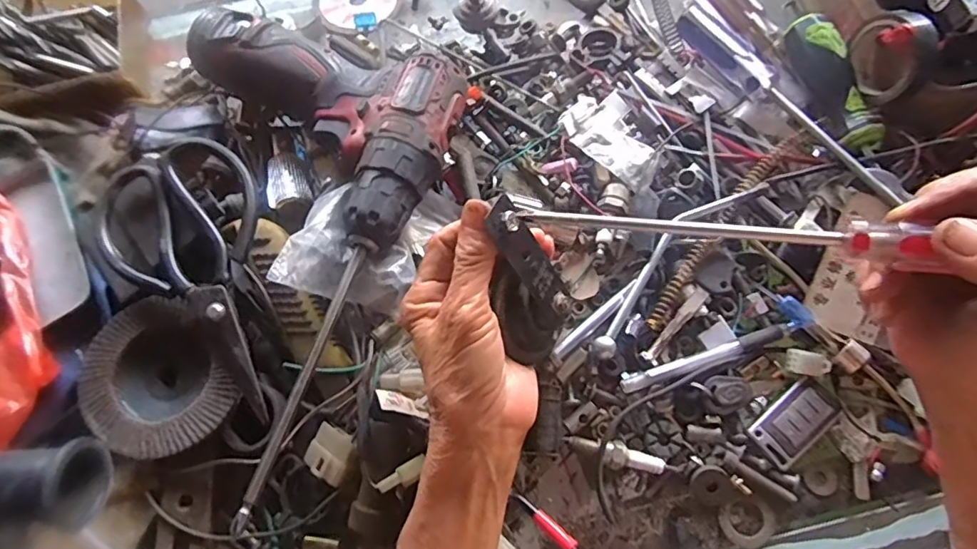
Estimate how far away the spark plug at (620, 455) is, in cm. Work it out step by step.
Opposite edges: (563, 438), (678, 470)
True span ≈ 7.5 cm
Span in the image = √((678 − 563)² + (470 − 438)²) = 119 px
Focal length ≈ 550 px
Distance = focal length × true span ÷ span in the image = 550 × 7.5 ÷ 119 = 34.7 cm
